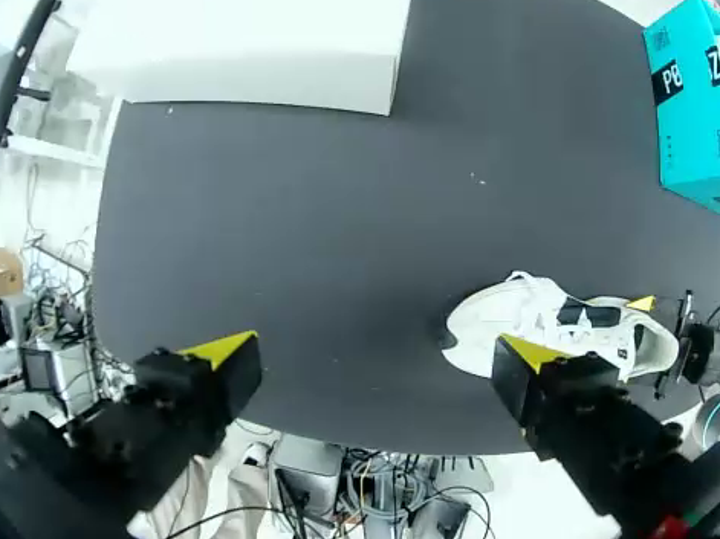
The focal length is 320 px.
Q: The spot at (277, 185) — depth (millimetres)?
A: In this image, the depth of the spot at (277, 185) is roughly 336 millimetres.
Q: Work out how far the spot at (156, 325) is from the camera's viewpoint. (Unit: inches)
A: From where the picture was taken, the spot at (156, 325) is about 14.6 inches away.
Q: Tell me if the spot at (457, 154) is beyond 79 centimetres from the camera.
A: no
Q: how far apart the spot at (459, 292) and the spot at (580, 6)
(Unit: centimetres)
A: Between the spot at (459, 292) and the spot at (580, 6), the distance is 47.0 centimetres.
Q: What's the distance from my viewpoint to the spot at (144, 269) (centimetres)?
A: The spot at (144, 269) has a depth from the camera of 36.2 centimetres.
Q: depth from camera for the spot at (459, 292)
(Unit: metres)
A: The spot at (459, 292) lies at roughly 0.339 metres from the camera.
